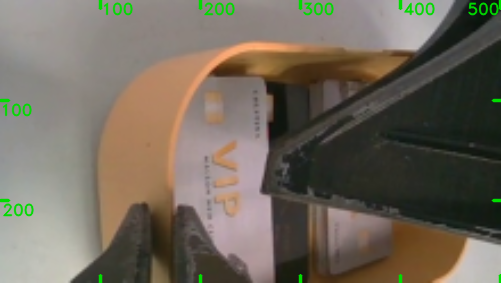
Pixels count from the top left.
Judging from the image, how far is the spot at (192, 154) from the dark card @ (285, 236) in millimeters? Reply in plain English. The distance separating the spot at (192, 154) and the dark card @ (285, 236) is roughly 57 millimetres.
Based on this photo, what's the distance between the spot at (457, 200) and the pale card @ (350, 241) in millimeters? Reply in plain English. distance from the spot at (457, 200) to the pale card @ (350, 241) is roughly 80 millimetres
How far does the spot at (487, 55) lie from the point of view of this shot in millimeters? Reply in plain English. The spot at (487, 55) sits 161 millimetres from the camera.
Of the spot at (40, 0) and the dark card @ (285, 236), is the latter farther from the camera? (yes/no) Yes.
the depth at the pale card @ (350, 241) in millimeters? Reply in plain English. The distance between the lens and the pale card @ (350, 241) is 235 millimetres.
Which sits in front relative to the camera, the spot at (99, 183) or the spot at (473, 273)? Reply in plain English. Looking at the spot at (99, 183) and the spot at (473, 273), the camera sits closer to the spot at (99, 183).
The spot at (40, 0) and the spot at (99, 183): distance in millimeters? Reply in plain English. The distance of the spot at (40, 0) from the spot at (99, 183) is about 60 millimetres.
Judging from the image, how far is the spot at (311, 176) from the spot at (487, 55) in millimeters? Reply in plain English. The distance from the spot at (311, 176) to the spot at (487, 55) is 58 millimetres.
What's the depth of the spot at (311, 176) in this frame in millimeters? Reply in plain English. From where the picture was taken, the spot at (311, 176) is about 162 millimetres away.
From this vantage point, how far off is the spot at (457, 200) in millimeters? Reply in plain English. From the viewpoint of this photo, the spot at (457, 200) is 161 millimetres away.
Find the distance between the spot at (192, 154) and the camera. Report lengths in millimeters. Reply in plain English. Looking through the camera, the spot at (192, 154) is about 181 millimetres away.
